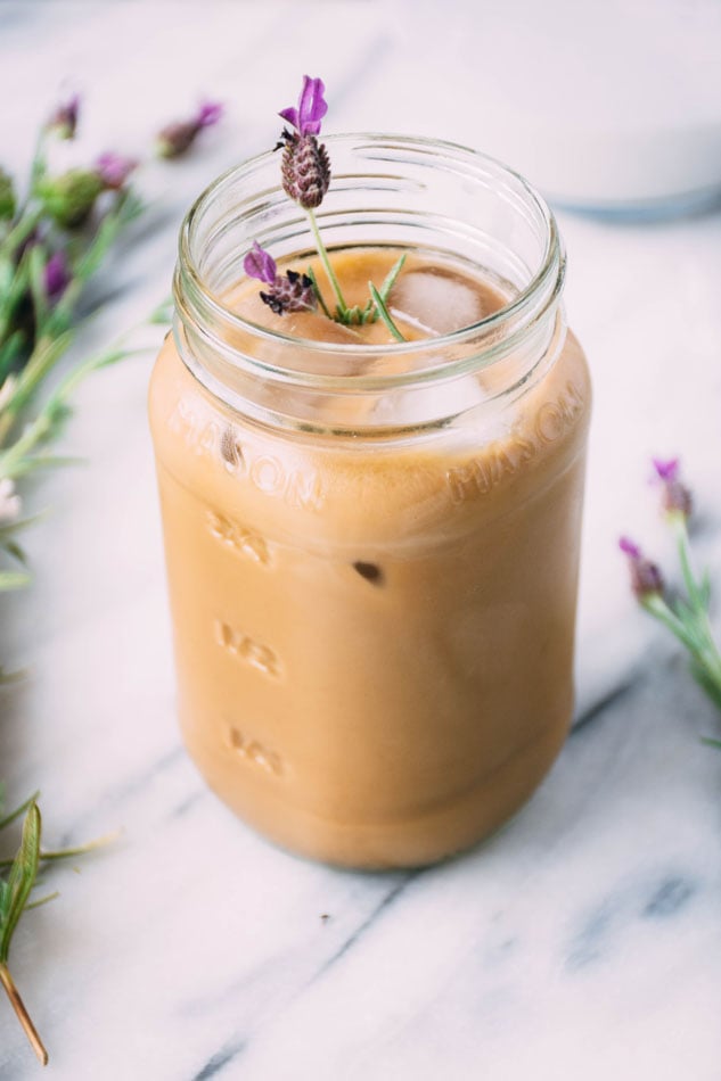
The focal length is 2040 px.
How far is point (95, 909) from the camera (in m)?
0.42
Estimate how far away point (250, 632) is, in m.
0.39
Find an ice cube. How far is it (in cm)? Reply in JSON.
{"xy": [436, 300], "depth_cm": 38.3}
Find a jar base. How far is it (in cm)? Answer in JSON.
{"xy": [404, 834], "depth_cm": 41.1}
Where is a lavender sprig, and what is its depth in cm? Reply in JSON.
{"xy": [310, 198], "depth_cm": 35.3}
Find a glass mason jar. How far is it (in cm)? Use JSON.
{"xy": [373, 516], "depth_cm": 35.6}
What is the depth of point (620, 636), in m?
0.47
